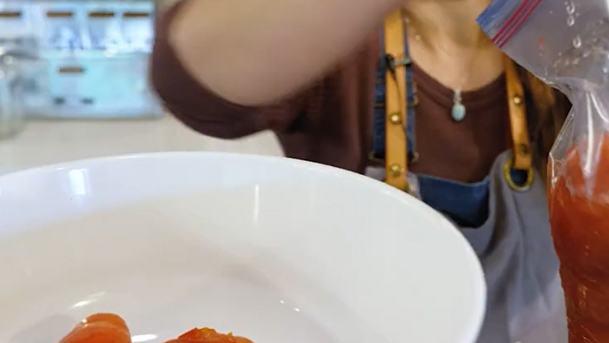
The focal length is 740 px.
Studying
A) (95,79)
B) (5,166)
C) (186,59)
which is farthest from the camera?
(95,79)

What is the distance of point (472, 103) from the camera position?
2.45 feet

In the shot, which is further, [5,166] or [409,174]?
[5,166]

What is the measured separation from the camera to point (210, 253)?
360 mm

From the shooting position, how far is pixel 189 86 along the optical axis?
54cm

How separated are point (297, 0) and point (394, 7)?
0.06m

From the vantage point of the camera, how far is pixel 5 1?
1.46 metres

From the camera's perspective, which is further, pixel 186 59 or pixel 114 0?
pixel 114 0

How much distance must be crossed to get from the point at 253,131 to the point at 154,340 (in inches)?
11.8

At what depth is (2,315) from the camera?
1.07ft

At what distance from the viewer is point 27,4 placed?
1.46 m

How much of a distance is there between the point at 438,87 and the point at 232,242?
1.44 ft

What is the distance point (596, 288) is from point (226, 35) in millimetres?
294

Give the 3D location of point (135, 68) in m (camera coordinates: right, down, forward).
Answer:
(-0.34, -0.21, 1.49)

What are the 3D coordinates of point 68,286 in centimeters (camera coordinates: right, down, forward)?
(-11, 5, 34)

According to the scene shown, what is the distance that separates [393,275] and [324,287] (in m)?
0.04

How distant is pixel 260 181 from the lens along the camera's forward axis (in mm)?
354

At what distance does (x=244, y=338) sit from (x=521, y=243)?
0.45m

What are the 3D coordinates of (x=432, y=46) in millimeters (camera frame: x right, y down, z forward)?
(132, -129, 772)

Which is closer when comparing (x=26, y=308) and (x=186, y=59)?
(x=26, y=308)

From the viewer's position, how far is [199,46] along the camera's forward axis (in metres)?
0.51

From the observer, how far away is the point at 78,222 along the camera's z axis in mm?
346

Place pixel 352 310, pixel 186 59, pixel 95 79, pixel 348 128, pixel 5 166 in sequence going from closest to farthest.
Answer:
pixel 352 310 < pixel 186 59 < pixel 348 128 < pixel 5 166 < pixel 95 79
